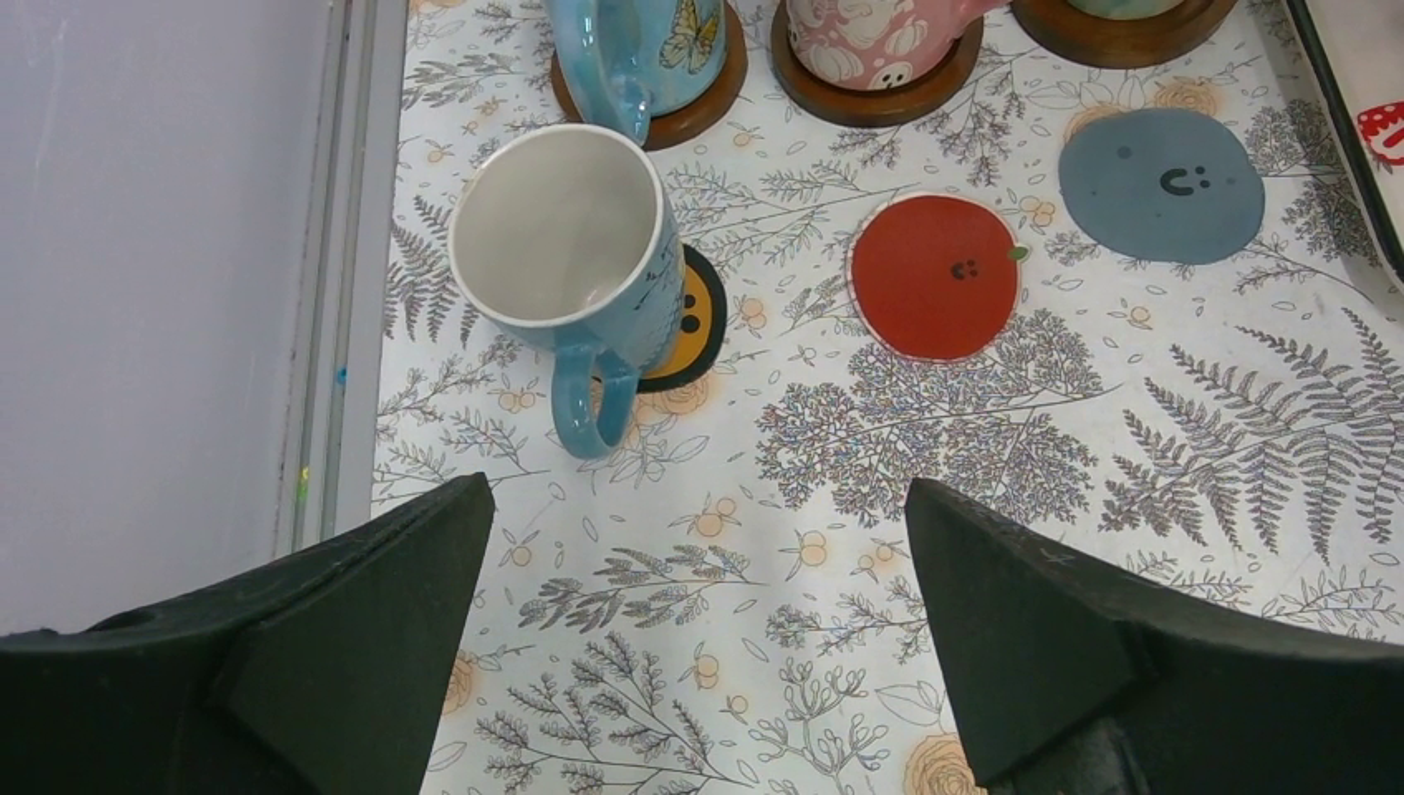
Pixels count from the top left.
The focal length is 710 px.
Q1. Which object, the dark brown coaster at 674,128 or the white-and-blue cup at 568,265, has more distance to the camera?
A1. Probably the dark brown coaster.

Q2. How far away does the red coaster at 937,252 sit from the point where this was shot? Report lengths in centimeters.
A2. Close to 34.1 centimeters.

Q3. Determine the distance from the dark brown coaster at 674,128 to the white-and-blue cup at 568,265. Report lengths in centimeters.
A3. ~10.8 centimeters

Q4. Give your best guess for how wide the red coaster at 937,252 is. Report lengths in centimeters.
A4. 7.8 centimeters or so.

